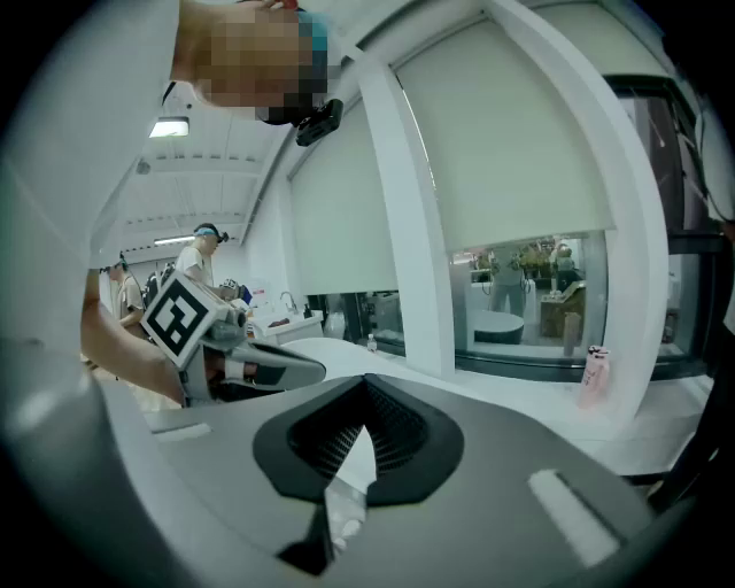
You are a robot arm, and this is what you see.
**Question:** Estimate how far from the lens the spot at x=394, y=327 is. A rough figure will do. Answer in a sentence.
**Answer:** Its depth is about 1.5 m.

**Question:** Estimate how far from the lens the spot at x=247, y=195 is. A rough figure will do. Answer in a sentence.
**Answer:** Its depth is about 2.7 m.

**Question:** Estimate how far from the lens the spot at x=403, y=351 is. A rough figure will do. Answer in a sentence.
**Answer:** Its depth is about 1.3 m.

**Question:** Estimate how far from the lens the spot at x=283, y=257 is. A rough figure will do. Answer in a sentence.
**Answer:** Its depth is about 2.0 m.

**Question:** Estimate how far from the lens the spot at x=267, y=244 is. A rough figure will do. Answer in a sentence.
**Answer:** Its depth is about 2.5 m.

